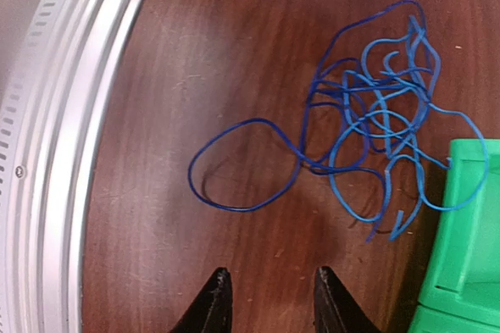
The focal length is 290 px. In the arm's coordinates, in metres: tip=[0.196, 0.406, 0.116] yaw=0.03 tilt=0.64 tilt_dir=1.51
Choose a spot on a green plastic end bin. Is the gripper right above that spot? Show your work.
Green plastic end bin: at (480, 281)
Where the gripper would land: (263, 240)
Error right in the picture ≈ 0.188 m
Error up in the picture ≈ -0.062 m
Picture right, in the arm's axes = (cos(yaw), sin(yaw)) = (cos(0.03), sin(0.03)) = (1.000, 0.030)
Picture up, in the arm's axes = (-sin(yaw), cos(yaw)) = (-0.030, 1.000)
Move = error right × picture right + error up × picture up = 0.188 × (1.000, 0.030) + (-0.062) × (-0.030, 1.000) = (0.190, -0.056) m
New position = tip + move = (0.196, 0.406) + (0.190, -0.056) = (0.386, 0.350) m
Length of the move = √(0.190² + (-0.056)²) = 0.198 m
Lined up (within 0.02 m)? 0.198 ≥ 0.02, so no
